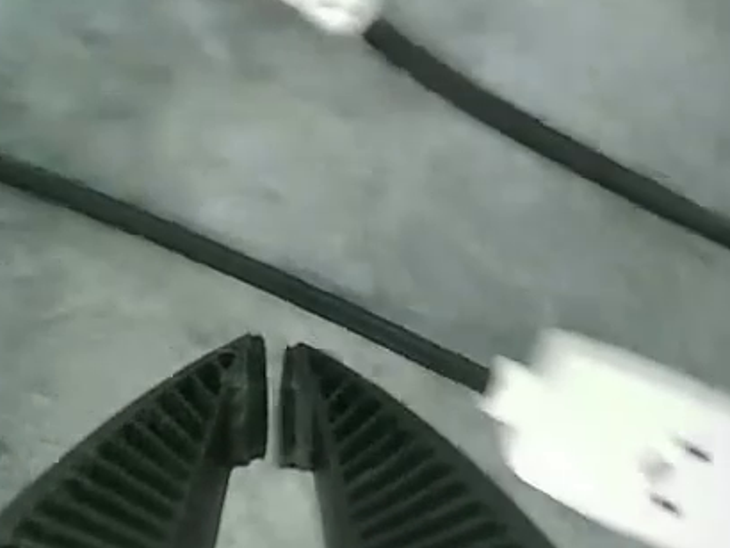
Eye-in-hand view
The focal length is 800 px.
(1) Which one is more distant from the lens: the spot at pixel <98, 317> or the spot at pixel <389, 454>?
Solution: The spot at pixel <98, 317>.
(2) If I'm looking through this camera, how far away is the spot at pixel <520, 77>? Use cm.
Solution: 15.1 cm.
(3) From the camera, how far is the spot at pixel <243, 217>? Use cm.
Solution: 15.8 cm.
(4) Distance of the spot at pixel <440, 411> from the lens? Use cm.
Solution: 17.4 cm.
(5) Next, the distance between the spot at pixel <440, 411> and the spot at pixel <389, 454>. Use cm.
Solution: 6.8 cm.
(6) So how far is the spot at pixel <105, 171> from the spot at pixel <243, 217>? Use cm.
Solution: 2.8 cm.
